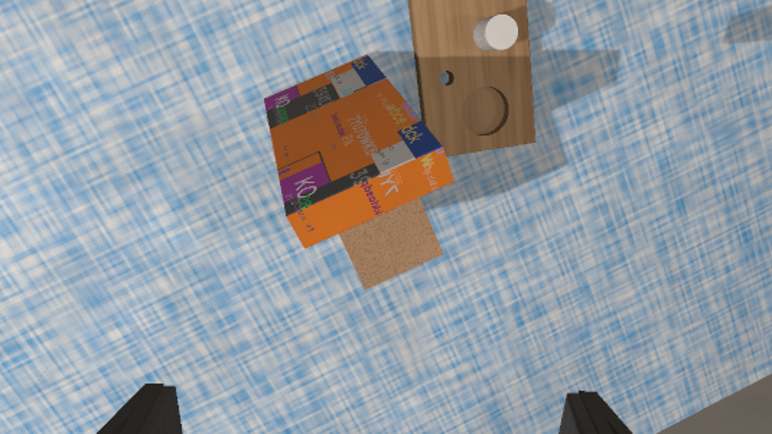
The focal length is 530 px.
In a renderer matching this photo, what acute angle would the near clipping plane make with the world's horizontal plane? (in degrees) 18 degrees
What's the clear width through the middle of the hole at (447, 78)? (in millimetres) 9 millimetres
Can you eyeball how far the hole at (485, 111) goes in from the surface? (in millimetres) 8 millimetres
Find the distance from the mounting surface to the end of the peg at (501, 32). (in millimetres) 23 millimetres
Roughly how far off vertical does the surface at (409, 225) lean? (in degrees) 90 degrees
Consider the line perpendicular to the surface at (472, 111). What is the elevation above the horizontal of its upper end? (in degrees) 90 degrees
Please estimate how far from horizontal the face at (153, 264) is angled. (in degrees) 0 degrees
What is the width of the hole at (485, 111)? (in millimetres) 31 millimetres
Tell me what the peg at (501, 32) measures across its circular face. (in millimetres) 20 millimetres
